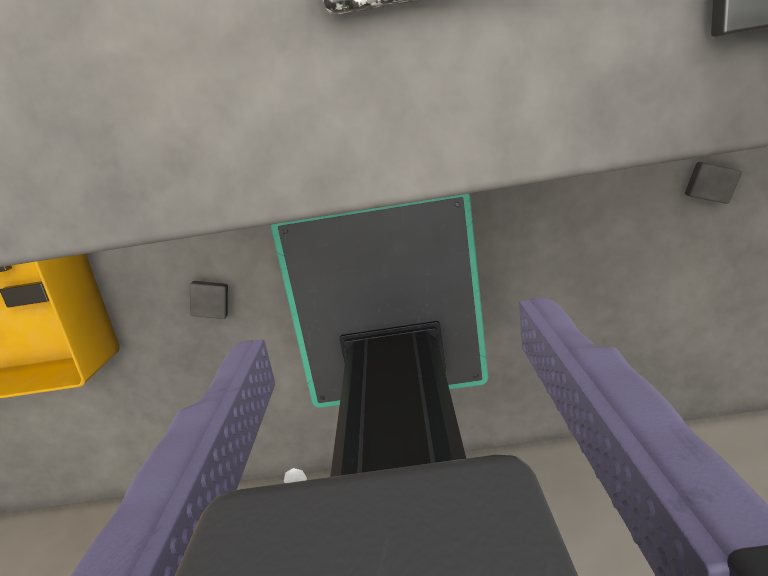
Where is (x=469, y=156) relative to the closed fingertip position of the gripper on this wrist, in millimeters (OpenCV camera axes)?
(72, -133, 288)

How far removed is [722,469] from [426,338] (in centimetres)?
96.6

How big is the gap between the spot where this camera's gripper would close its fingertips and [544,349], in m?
0.049

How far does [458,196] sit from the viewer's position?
100.6 cm

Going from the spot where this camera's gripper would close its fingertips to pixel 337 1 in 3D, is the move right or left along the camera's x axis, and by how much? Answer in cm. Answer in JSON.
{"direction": "left", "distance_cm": 3.8}

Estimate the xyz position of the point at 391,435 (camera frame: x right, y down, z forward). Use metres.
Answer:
(0.011, 0.216, 0.761)

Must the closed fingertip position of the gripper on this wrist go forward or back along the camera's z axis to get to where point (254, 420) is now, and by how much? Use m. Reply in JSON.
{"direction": "back", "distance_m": 0.025}

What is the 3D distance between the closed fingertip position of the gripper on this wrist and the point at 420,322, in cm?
93.1

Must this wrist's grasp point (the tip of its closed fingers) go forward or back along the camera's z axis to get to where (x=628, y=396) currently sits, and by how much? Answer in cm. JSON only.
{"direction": "back", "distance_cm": 6.2}

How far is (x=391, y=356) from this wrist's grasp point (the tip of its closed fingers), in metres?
0.836

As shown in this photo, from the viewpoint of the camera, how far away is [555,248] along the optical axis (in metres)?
1.293

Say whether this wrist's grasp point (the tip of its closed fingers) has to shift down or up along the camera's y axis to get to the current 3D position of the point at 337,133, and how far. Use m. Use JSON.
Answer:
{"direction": "up", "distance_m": 0.151}

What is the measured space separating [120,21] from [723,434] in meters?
1.603

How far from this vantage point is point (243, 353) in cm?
15.6

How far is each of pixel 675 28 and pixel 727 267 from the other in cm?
110.4

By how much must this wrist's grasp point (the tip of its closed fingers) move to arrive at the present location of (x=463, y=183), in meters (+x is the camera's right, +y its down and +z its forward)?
(0.068, -0.111, 0.296)

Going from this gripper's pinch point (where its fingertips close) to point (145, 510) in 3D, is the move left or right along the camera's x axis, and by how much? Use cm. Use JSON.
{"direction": "left", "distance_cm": 4.7}

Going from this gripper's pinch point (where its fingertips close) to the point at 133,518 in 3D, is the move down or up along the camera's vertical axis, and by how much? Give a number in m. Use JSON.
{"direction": "down", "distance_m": 0.024}

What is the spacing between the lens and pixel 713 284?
4.361 feet

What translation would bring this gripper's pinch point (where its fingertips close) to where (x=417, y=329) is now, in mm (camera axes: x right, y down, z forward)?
(67, 69, 919)
